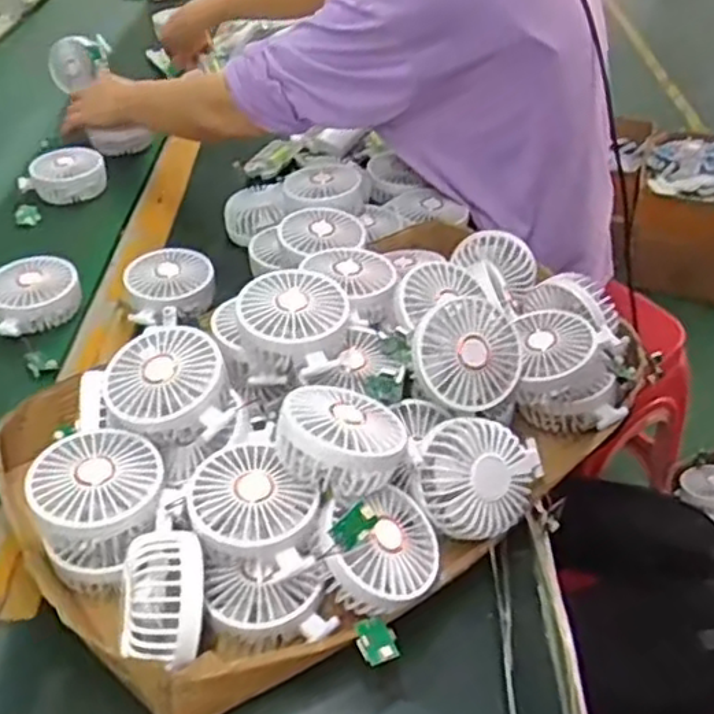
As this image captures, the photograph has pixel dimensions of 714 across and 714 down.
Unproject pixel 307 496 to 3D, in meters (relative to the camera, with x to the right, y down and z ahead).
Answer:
(-0.033, 0.094, 0.531)

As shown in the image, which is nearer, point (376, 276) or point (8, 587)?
point (8, 587)

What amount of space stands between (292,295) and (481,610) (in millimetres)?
271

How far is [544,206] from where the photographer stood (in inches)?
34.30

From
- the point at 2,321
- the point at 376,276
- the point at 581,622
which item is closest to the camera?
the point at 376,276

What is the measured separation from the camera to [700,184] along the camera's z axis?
1.696m

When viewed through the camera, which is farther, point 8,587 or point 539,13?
point 539,13

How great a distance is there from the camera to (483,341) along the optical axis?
1.927ft

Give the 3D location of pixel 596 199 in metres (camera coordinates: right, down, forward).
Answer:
(0.284, -0.187, 0.914)

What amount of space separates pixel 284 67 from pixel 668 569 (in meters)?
0.653

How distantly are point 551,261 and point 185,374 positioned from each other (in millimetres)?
495

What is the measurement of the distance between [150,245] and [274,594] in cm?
48.2

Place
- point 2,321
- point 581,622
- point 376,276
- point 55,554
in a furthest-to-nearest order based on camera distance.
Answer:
point 581,622 > point 2,321 > point 376,276 > point 55,554

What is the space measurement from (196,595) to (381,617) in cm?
12.5

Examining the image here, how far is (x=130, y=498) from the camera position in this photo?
52.6 centimetres

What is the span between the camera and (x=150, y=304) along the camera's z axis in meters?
0.756

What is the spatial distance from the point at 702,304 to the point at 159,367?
5.392ft

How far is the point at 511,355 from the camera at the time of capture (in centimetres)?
60.4

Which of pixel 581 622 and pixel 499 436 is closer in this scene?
pixel 499 436

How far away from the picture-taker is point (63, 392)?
65.8 cm

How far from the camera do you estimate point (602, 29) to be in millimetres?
793

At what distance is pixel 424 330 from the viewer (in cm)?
58.5

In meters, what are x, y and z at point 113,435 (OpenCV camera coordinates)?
(-0.172, 0.055, 0.560)
